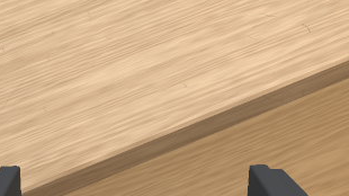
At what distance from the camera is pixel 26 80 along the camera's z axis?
0.958ft

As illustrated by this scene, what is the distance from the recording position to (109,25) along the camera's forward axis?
31.3 centimetres

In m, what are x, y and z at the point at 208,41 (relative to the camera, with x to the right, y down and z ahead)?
(0.025, -0.042, 0.295)

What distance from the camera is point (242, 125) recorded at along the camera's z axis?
3.742ft

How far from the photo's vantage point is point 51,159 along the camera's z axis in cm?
25.7

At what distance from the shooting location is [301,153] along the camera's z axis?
3.562ft

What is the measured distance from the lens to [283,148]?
1.098 metres

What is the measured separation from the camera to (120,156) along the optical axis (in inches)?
10.27

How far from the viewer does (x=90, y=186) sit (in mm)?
1087

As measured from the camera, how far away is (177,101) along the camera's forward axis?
0.891 ft
